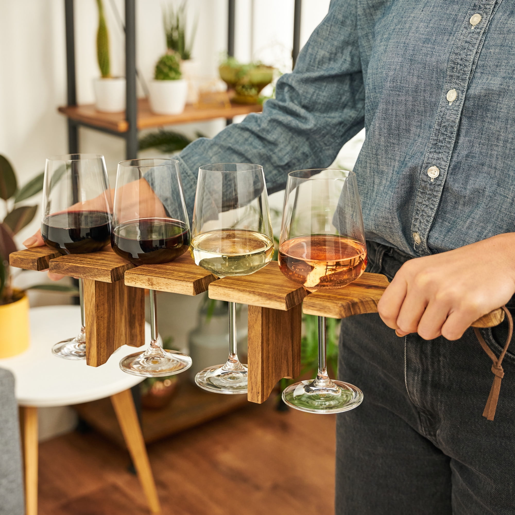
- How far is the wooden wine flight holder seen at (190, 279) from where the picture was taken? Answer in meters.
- about 0.90m
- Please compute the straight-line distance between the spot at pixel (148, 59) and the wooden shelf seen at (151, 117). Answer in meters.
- about 0.36m
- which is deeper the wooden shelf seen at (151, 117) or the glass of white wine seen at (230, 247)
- the wooden shelf
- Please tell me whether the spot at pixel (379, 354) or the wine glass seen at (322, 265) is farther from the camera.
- the spot at pixel (379, 354)
